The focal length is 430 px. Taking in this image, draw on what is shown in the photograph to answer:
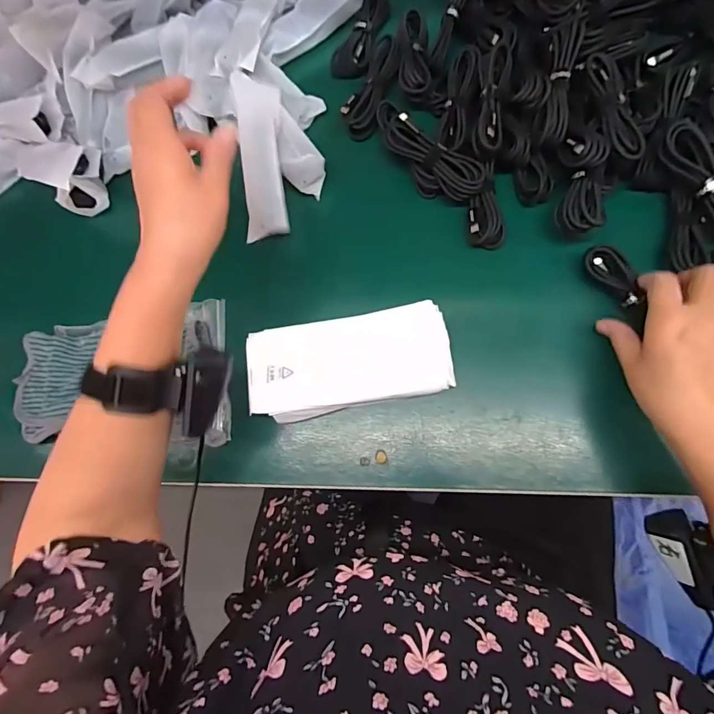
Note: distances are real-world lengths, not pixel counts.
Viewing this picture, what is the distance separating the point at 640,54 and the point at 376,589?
53.1 centimetres

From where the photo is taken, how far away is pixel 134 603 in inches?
9.37

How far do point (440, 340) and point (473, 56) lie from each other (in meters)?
0.285

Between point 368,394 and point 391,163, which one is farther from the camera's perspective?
point 391,163

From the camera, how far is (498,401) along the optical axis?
396mm

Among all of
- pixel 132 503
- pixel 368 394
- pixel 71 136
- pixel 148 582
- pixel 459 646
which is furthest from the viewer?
pixel 71 136

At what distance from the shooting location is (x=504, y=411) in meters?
0.393

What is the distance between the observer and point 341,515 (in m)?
0.432

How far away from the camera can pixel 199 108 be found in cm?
47.0

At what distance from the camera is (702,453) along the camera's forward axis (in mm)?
291

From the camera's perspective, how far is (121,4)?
48.1cm

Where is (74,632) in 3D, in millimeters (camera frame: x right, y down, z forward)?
(-145, 142, 213)

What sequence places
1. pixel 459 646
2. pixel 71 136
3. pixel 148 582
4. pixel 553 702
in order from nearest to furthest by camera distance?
pixel 553 702 → pixel 459 646 → pixel 148 582 → pixel 71 136

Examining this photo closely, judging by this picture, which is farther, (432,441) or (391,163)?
(391,163)

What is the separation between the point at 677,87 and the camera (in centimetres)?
39.7

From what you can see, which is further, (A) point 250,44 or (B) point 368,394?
(A) point 250,44

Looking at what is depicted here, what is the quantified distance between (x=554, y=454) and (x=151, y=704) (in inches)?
13.44

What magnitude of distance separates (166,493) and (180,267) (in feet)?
0.750

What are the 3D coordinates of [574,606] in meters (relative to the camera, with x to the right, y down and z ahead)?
(0.129, 0.149, 0.254)

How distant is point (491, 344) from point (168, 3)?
0.537 meters

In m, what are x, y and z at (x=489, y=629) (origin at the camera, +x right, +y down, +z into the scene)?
(0.073, 0.150, 0.234)

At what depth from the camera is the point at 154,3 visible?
493mm

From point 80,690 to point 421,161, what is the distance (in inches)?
18.19
